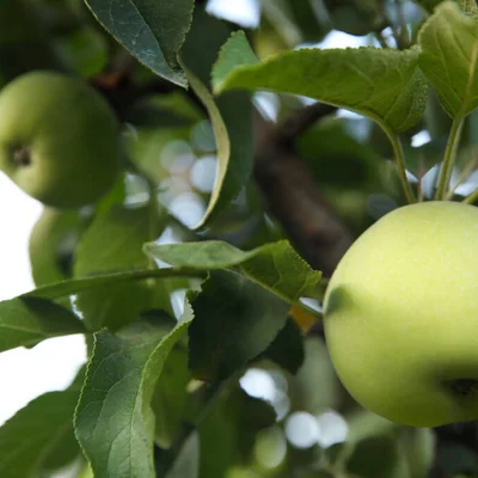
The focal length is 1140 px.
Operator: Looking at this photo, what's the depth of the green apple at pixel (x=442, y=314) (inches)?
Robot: 13.0 in
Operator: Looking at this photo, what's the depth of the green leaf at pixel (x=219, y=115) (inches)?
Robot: 15.8 in
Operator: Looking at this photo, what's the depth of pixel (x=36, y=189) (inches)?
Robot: 19.7 in
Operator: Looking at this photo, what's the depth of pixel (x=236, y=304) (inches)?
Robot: 15.4 in
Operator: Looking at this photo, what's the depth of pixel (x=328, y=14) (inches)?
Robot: 23.5 in
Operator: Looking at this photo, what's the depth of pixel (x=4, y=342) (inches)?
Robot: 15.2 in
